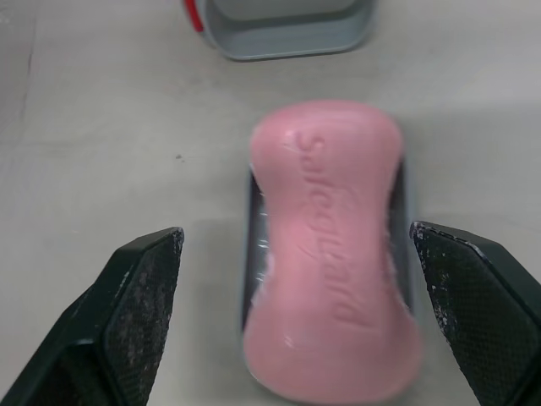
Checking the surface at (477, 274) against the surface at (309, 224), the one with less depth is the surface at (477, 274).
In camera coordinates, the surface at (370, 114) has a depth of 4 inches.
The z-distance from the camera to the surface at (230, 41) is 5 inches.
